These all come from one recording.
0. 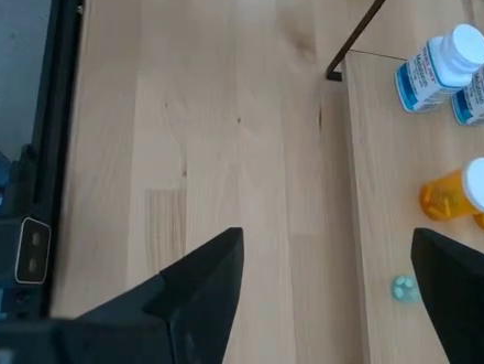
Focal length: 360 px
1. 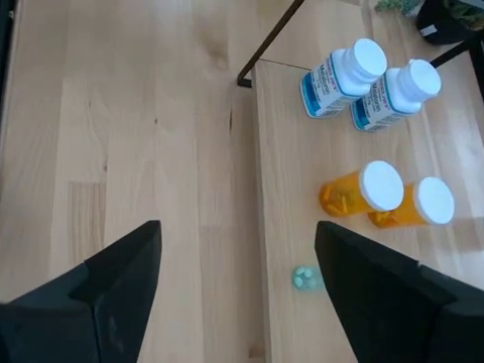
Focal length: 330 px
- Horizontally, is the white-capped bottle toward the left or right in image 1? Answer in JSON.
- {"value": "right"}
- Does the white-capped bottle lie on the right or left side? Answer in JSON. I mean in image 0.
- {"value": "right"}
